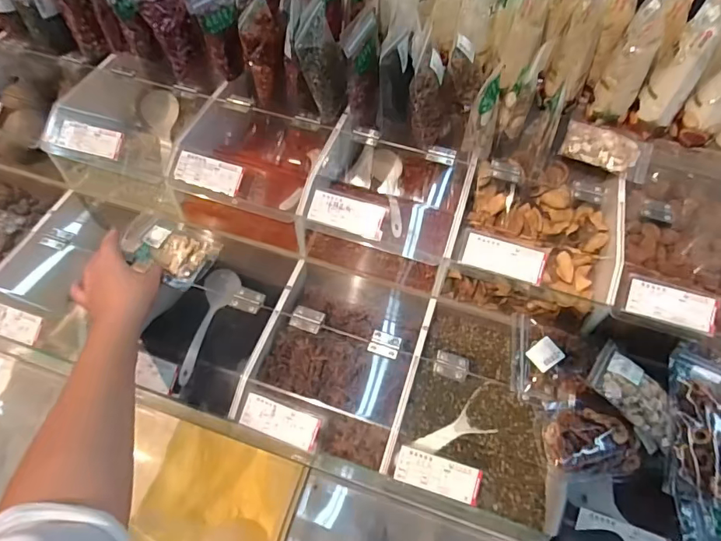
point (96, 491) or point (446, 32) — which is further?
point (446, 32)

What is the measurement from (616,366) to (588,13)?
43.5 centimetres

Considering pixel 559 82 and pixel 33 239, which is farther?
pixel 33 239

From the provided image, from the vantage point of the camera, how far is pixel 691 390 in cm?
53.2

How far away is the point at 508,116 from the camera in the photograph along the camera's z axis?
24.54 inches

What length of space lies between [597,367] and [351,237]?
33.3cm

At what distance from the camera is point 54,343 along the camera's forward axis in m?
0.747

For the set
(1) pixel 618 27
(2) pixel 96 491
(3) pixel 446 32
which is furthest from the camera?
(3) pixel 446 32

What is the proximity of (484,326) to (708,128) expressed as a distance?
15.85 inches

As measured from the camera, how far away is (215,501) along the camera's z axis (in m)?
0.909

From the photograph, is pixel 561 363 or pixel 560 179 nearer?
pixel 561 363

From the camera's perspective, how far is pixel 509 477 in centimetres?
59.6

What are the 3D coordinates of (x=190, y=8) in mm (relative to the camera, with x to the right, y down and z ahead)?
(-223, -346, 618)

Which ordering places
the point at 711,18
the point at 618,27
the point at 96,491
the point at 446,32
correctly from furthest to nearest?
the point at 446,32 > the point at 618,27 > the point at 711,18 > the point at 96,491

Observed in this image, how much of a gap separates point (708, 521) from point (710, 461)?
0.063m

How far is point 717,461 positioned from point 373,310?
0.426m

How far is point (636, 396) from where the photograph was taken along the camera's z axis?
53.3 centimetres

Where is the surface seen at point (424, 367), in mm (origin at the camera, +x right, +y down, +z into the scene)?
(86, 129, 640)

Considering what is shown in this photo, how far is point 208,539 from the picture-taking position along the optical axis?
0.841 m

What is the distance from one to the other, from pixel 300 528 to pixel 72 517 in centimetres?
55.1

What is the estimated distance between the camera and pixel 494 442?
2.044ft

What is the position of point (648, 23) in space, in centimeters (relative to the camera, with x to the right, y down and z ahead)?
(35.8, -30.7, 58.1)

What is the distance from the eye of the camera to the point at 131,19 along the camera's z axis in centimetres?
66.7
